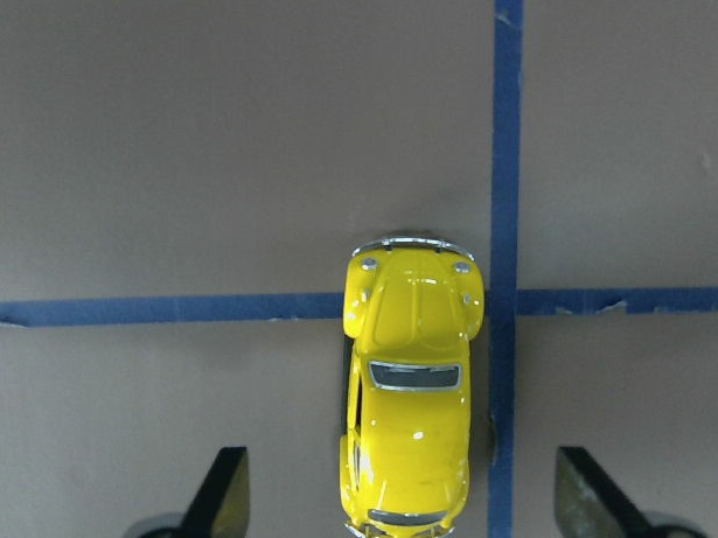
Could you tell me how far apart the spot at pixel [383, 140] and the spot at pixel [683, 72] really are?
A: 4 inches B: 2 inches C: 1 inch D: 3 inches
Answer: A
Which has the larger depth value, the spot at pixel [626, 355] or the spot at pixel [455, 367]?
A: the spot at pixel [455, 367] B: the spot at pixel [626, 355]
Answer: B
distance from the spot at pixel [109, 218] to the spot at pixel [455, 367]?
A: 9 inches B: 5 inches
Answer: B
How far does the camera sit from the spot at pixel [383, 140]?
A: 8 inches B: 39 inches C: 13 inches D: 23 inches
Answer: A
